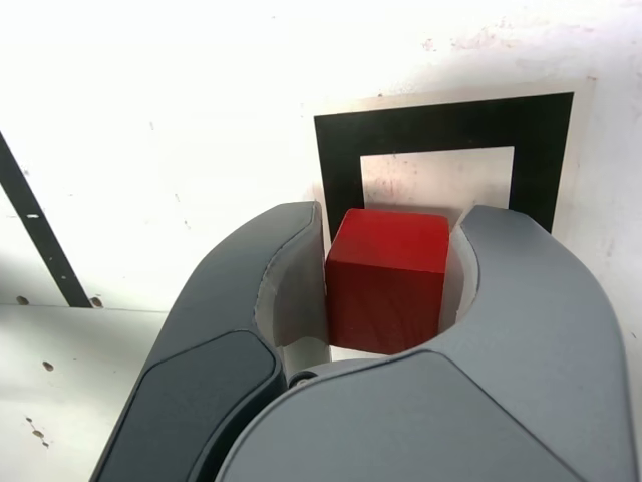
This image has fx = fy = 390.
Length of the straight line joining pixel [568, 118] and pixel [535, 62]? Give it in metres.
That's roughly 0.025 metres.

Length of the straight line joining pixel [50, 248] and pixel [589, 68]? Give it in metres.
That's roughly 0.290 metres.

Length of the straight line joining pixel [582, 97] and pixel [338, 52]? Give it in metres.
That's roughly 0.091 metres.

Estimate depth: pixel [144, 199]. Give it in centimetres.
About 20.7 centimetres from the camera.

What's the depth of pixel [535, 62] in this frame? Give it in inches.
Somewhere near 5.5 inches.

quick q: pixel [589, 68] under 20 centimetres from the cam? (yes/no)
yes

